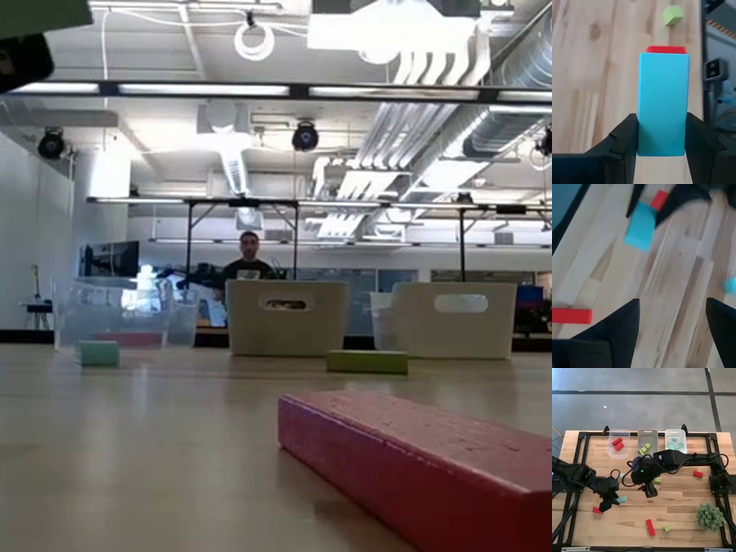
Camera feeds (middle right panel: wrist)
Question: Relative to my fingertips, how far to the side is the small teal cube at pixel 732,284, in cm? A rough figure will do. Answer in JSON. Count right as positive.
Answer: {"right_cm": 15}

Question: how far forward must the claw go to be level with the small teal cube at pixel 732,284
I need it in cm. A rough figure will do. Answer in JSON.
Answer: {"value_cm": 24}

